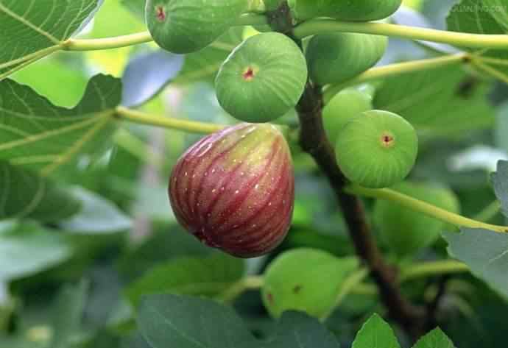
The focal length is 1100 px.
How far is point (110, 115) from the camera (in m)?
0.482
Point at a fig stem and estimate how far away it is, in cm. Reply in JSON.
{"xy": [395, 71], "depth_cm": 44.5}
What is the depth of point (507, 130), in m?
0.627
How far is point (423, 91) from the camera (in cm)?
53.7
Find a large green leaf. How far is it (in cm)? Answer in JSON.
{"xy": [437, 101], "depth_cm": 55.6}
